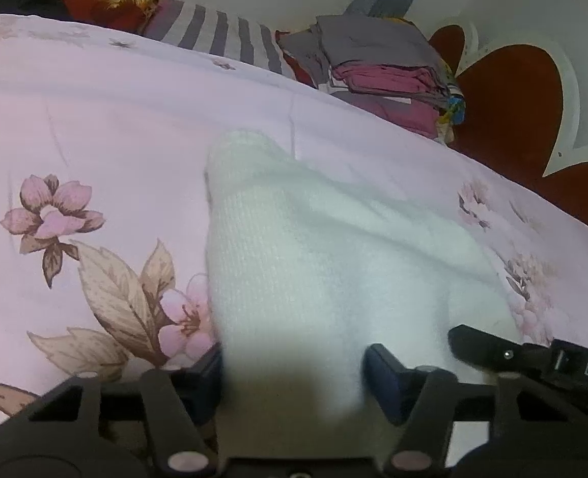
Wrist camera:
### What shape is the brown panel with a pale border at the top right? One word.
Heart

### Work out how far the surface at (191, 139) is from the camera's viewpoint. Give it in centimeters. Round it.
23

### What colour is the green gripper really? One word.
Black

### distance from camera to the surface at (392, 35)? Give it in centimeters. Round it.
132

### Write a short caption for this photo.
A black gripper reaches toward a piece of white fabric on a flowery bed.

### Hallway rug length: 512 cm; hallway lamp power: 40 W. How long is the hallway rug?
512 cm

### So how far away from us is the white knitted garment near (310, 243) in this picture? Give it in centimeters. Round it.
18

